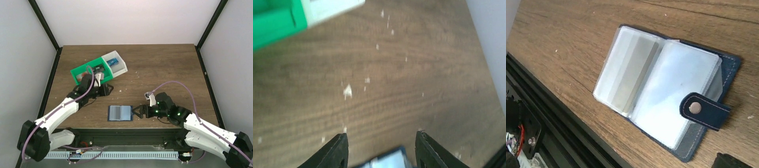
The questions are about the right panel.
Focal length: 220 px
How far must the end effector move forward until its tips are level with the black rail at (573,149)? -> 7.1 inches
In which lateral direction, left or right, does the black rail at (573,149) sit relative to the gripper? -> left
